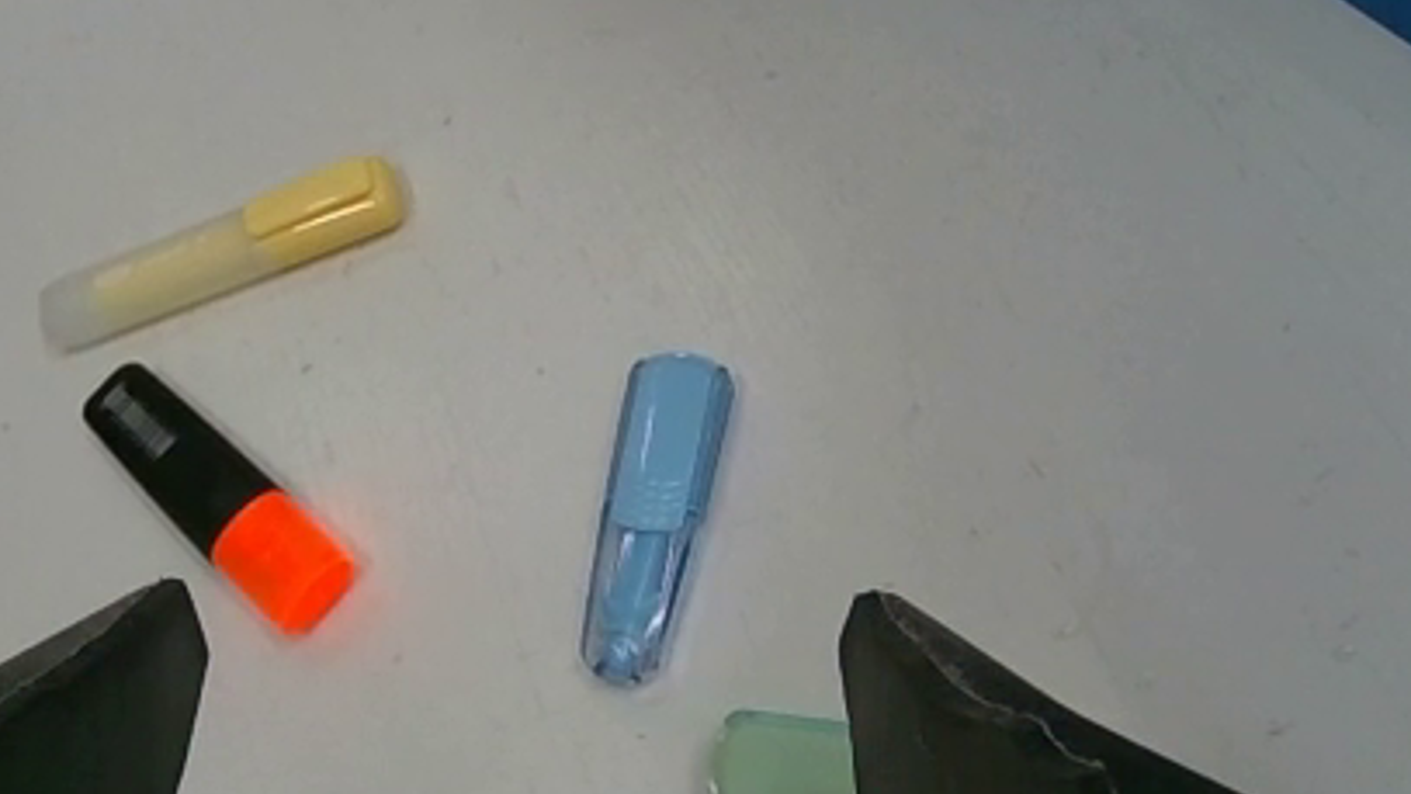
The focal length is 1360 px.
- Is the blue highlighter at 681,400 wider than a width of 4.1 centimeters?
= No.
- Which horizontal direction does the blue highlighter at 681,400 take toward the orange highlighter at 216,497 in this image, right or left?
= left
- Is the orange highlighter at 216,497 slimmer than 4 centimeters?
= Yes.
